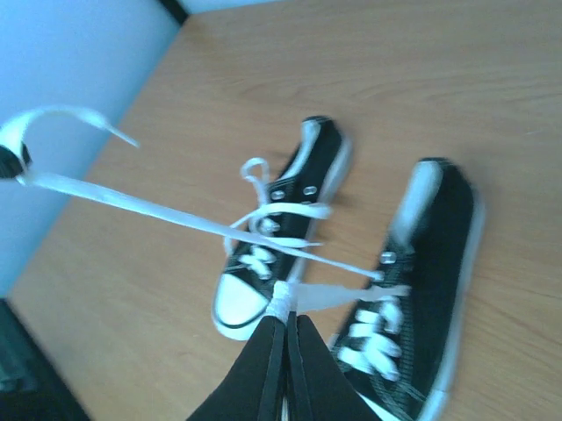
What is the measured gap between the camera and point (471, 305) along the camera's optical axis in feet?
0.921

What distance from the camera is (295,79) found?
1.650ft

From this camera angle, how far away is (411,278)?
0.268 m

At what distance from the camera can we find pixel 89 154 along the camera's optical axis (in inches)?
28.88

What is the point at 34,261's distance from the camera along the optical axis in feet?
2.121

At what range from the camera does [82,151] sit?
2.367 feet

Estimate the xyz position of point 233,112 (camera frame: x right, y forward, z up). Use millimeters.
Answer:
(-76, 541, 153)

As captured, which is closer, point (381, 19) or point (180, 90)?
point (381, 19)

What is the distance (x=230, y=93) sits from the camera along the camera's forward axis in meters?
0.568

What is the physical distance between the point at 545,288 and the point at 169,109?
0.613 m

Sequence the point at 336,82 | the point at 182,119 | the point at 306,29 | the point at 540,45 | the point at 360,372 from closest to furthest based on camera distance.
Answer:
1. the point at 360,372
2. the point at 540,45
3. the point at 336,82
4. the point at 306,29
5. the point at 182,119

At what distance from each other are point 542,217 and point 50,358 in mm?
642

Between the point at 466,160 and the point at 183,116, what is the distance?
0.463m

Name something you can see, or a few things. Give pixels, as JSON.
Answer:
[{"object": "long lace", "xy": [176, 217]}]

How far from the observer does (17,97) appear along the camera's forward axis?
2.028 ft

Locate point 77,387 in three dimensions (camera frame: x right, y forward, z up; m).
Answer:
(-0.273, 0.455, -0.238)

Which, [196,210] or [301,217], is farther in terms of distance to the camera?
[196,210]

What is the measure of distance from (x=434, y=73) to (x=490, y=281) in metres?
0.242
